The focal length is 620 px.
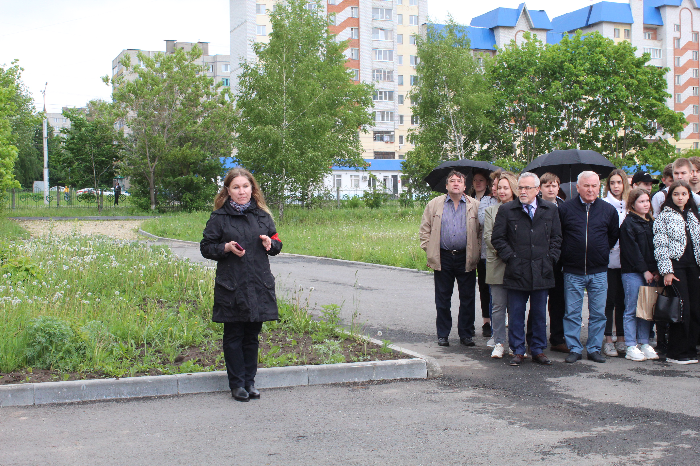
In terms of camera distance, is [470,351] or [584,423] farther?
[470,351]

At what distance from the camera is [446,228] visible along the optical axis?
23.7 feet

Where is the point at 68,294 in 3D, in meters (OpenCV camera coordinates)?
(-3.71, 0.81, 8.11)

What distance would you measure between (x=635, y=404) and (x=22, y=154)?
3035 inches

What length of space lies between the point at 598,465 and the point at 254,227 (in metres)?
3.15

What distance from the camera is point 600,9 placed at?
76.4 meters

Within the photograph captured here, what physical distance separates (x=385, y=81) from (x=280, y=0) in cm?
1673

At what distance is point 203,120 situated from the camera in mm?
39469

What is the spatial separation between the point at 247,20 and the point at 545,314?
242 feet

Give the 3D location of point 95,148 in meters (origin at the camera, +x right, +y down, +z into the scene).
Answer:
(-15.07, -5.00, 36.53)

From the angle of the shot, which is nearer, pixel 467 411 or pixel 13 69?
pixel 467 411

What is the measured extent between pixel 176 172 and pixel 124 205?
200 inches

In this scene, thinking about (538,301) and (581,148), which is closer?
(538,301)

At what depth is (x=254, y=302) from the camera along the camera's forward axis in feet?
17.0

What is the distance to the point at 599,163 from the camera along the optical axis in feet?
29.2

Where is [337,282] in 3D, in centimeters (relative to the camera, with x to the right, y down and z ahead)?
(-24, 98, 1223)

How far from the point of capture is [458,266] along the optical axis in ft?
23.5

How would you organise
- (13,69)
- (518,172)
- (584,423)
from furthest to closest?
(518,172) > (13,69) > (584,423)

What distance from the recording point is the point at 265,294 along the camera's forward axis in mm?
5258

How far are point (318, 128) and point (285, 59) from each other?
3694 millimetres

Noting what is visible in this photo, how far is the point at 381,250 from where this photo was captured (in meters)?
16.1

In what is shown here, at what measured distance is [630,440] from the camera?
425cm

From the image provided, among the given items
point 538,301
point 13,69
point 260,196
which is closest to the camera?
point 260,196
